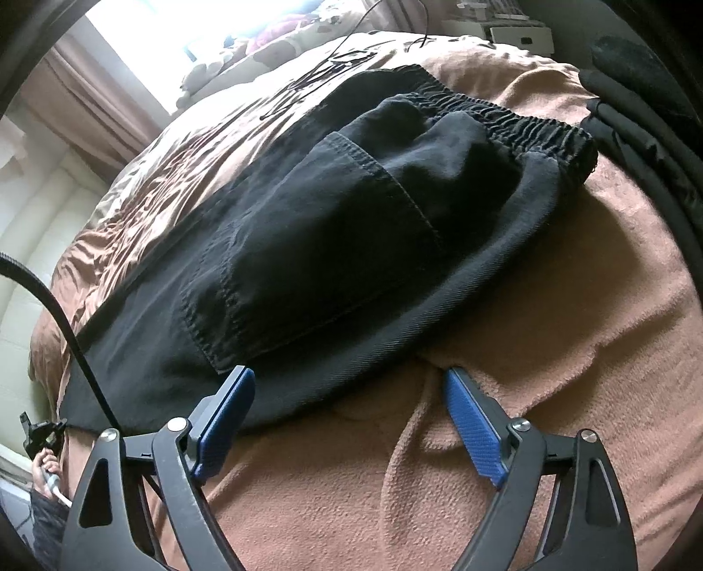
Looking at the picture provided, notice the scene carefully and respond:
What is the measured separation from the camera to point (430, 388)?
11.6 centimetres

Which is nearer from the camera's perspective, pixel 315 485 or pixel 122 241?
pixel 315 485

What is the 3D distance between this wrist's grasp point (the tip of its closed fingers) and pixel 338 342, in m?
0.02

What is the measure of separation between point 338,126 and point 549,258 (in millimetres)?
209

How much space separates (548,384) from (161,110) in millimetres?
1771

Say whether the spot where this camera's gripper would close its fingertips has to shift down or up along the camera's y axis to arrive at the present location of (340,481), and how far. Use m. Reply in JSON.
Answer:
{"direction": "down", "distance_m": 0.052}

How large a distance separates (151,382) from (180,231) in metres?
0.22

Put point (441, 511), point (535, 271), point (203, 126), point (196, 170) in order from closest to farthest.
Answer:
point (441, 511) < point (535, 271) < point (196, 170) < point (203, 126)

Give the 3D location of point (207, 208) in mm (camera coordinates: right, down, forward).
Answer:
(-175, -109, 293)

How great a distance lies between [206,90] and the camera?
37.19 inches

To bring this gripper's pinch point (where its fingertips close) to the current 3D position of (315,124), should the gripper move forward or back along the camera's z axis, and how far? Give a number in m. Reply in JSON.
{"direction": "forward", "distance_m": 0.100}

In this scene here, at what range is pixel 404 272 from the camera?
0.425 feet

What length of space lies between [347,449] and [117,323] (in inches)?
16.19

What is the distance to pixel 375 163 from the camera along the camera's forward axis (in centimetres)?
13.6

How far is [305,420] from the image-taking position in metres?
0.13

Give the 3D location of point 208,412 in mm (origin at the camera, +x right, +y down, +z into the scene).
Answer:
(-48, 39, 78)

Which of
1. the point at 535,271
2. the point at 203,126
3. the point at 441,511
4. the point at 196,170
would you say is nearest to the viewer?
the point at 441,511

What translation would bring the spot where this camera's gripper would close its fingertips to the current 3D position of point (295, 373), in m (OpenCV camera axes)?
(-0.029, 0.002, 0.005)

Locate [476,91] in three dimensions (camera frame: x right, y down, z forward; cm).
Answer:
(13.7, -22.1, 20.9)

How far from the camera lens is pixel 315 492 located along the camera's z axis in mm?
111

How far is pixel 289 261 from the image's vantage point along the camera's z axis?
0.458 ft

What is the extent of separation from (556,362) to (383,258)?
3.82 inches

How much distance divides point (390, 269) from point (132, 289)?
0.42 metres

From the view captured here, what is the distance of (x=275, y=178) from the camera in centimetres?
24.2

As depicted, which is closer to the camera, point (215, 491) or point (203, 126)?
point (215, 491)

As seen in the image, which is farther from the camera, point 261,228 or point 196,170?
point 196,170

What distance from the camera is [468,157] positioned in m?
0.12
